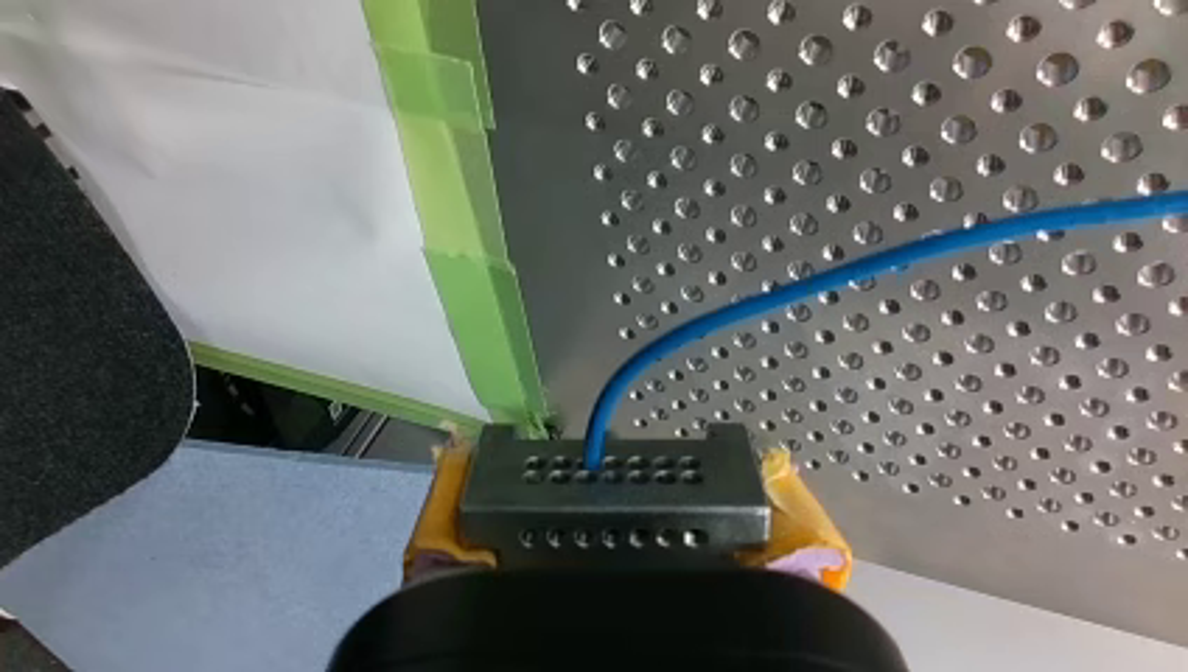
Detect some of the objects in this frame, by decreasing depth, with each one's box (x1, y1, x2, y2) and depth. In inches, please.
black fabric pad: [0, 92, 193, 566]; 19.2 in
green tape: [191, 342, 482, 437]; 19.1 in
white paper sheet: [0, 0, 488, 420]; 14.6 in
perforated metal panel: [479, 0, 1188, 644]; 12.0 in
green tape: [364, 0, 546, 434]; 11.2 in

